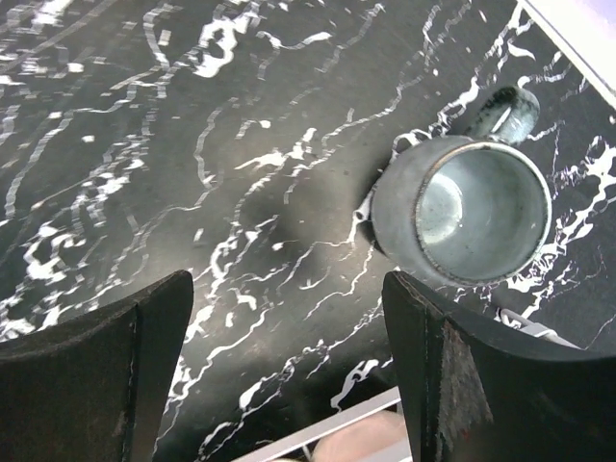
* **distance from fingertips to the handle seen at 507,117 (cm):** 16.0
